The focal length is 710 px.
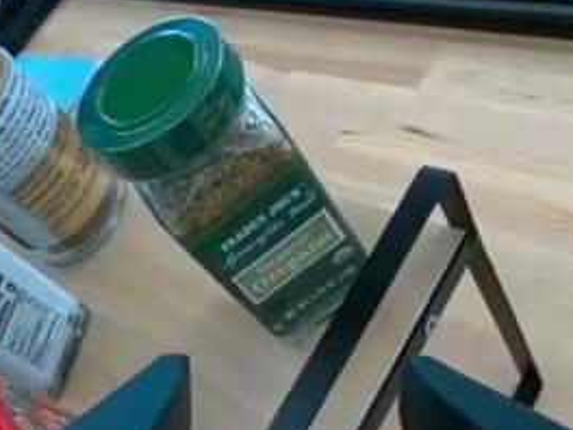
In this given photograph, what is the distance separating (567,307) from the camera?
36.7cm

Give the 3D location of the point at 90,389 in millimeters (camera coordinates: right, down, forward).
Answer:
(-79, 70, 272)

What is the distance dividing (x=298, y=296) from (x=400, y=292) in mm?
36

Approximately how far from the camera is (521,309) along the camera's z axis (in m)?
0.376

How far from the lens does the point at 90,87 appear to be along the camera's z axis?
18.9 cm

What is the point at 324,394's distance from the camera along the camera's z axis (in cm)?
19.2

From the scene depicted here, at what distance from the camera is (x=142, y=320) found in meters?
0.282

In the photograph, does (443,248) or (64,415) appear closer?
(64,415)

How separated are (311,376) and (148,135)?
0.080 metres

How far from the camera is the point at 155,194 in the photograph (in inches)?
7.27

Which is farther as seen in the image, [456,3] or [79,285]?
[456,3]

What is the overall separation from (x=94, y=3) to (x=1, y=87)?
533 mm

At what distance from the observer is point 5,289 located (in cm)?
25.1

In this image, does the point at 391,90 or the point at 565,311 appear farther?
the point at 391,90

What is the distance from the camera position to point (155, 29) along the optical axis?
188mm

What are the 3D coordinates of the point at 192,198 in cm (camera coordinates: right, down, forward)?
(-2.5, -0.4, 18.6)

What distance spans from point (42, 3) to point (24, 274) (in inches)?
24.06

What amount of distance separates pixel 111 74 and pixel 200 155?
1.36 inches

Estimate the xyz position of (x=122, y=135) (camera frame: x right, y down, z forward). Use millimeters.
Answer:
(-41, -19, 174)

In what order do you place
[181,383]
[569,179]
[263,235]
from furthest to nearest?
[569,179] → [263,235] → [181,383]

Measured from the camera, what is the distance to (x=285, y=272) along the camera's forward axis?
0.708 feet

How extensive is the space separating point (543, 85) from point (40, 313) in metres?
0.332

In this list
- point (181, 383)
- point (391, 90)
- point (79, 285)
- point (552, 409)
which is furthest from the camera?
point (391, 90)
